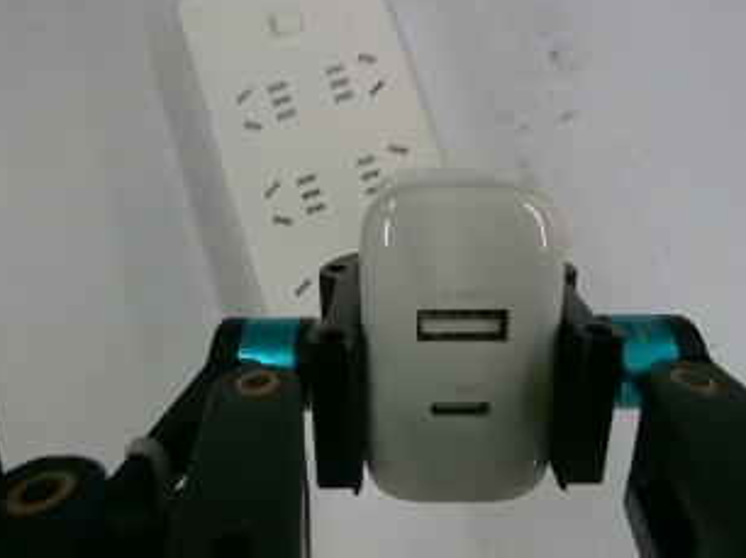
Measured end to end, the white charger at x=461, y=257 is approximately 0.054 m.
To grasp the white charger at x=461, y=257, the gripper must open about 0.030 m.
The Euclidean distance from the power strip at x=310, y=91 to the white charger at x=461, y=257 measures 0.163 m.
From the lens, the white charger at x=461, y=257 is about 0.081 m away.
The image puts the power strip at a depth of 0.221 m.
